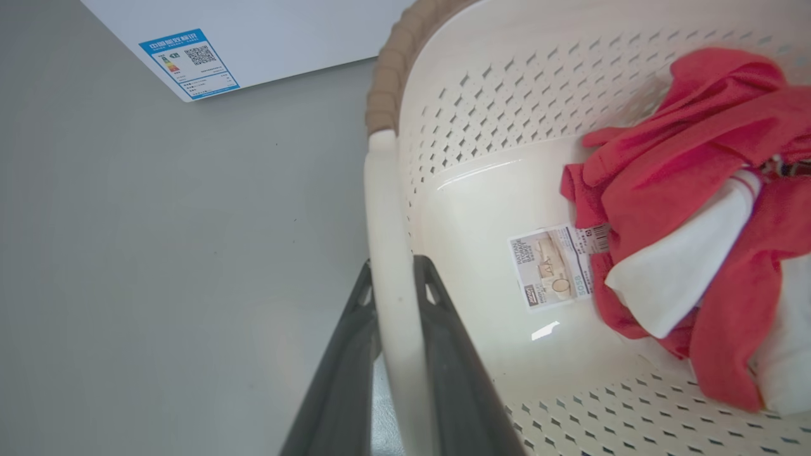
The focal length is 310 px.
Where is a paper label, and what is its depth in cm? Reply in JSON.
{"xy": [553, 251], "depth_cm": 23.3}
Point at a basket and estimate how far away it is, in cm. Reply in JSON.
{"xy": [508, 75], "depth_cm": 16.8}
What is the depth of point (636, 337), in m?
0.210
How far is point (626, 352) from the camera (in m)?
0.215
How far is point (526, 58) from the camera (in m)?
0.161
